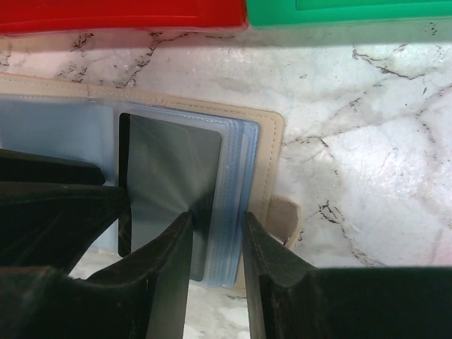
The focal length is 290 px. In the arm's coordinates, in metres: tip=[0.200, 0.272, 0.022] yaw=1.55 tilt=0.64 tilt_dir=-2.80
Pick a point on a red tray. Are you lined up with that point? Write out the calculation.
Red tray: at (16, 16)
Where the gripper would land if lowered straight down: (218, 219)
Offset right in the picture: about -0.071 m
Offset up in the picture: about 0.091 m
Picture right, in the arm's axes = (cos(yaw), sin(yaw)) = (cos(1.55), sin(1.55)) = (0.021, 1.000)
Picture up, in the arm's axes = (-sin(yaw), cos(yaw)) = (-1.000, 0.021)
Move = offset right * picture right + offset up * picture up = -0.071 * (0.021, 1.000) + 0.091 * (-1.000, 0.021) = (-0.092, -0.069) m
Target = tip + move = (0.200, 0.272) + (-0.092, -0.069) = (0.108, 0.203) m
Distance to move = sqrt((-0.092)^2 + (-0.069)^2) = 0.115 m
Lined up (within 0.02 m)? 0.115 >= 0.02, so no
